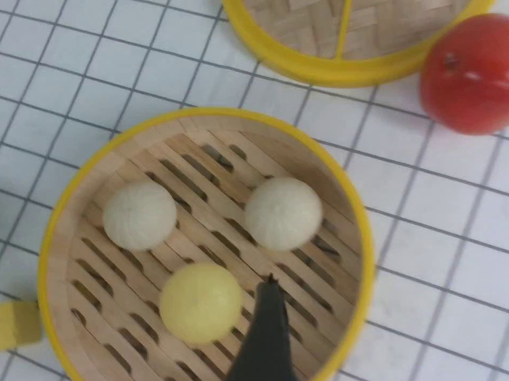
- How wide does the hand have to open to take one of the buns, in inches? No need to be exact.
- 2 in
- the depth at the basket, in inches? No need to be exact.
- 12 in
